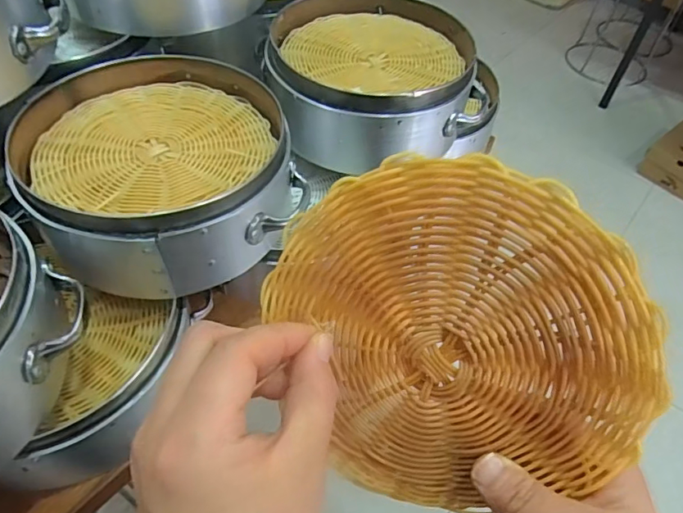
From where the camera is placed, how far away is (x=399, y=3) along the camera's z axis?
1.722 ft

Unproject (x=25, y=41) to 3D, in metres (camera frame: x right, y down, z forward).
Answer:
(-0.228, -0.155, 0.370)

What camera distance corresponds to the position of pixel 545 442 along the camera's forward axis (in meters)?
0.219

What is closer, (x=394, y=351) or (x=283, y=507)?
(x=283, y=507)

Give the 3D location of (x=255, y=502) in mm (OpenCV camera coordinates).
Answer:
(-31, 88, 176)

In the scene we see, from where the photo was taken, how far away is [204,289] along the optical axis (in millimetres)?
415

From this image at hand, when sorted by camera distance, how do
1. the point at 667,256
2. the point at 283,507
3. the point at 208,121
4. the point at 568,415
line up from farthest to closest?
the point at 667,256 → the point at 208,121 → the point at 568,415 → the point at 283,507

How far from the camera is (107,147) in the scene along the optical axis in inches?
15.18

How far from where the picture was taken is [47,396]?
0.994 feet

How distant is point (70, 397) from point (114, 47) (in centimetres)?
29.2

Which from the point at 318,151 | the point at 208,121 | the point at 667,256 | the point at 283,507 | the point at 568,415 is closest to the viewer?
the point at 283,507

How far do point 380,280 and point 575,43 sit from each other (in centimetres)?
259.3

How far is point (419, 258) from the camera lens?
0.691ft

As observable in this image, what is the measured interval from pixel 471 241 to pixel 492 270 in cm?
1.5

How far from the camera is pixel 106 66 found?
41.8 cm

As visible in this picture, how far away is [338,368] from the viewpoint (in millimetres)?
234

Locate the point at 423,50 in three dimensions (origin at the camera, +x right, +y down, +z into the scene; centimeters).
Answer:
(8.2, -20.3, 49.7)

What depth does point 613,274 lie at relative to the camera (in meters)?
0.181

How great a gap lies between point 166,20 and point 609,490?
49.8cm

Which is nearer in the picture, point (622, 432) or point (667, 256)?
point (622, 432)

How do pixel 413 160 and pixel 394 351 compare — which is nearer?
pixel 413 160

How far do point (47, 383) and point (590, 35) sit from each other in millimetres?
2690

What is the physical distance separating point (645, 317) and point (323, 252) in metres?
0.131
